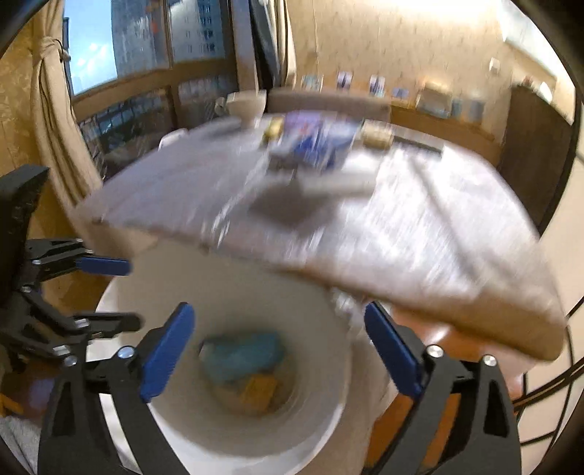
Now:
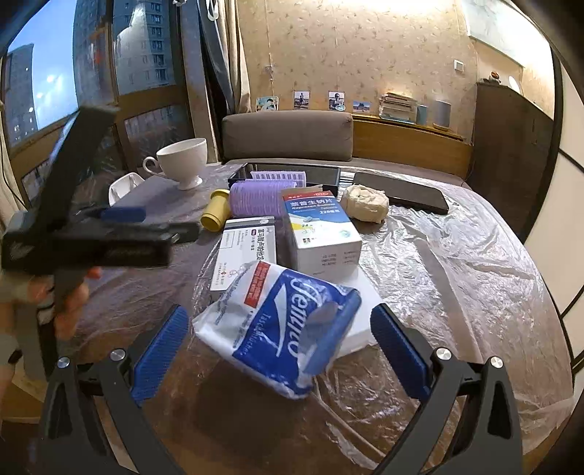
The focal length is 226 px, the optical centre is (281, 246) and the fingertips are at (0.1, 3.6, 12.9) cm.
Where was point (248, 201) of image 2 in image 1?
[297, 125]
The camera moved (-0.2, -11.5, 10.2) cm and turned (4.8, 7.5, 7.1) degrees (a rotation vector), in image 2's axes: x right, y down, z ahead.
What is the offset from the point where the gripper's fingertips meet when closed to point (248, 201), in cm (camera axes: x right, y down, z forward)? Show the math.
Same point in image 1: (297, 125)
Lens distortion: too large to triangulate
Depth ≈ 23.1 cm
Right of the camera = (x - centre x) × depth / focal length = (248 - 281) × 23.1 / 226 = -3.4 cm
Down from the camera = (y - centre y) × depth / focal length = (201 - 246) × 23.1 / 226 = -4.6 cm
Offset = (right, down, depth) - fingertips = (-3.4, -4.6, 23.1) - (0.1, 3.6, 12.9) = (-3.5, -8.2, 10.2) cm
Between the fingers? no
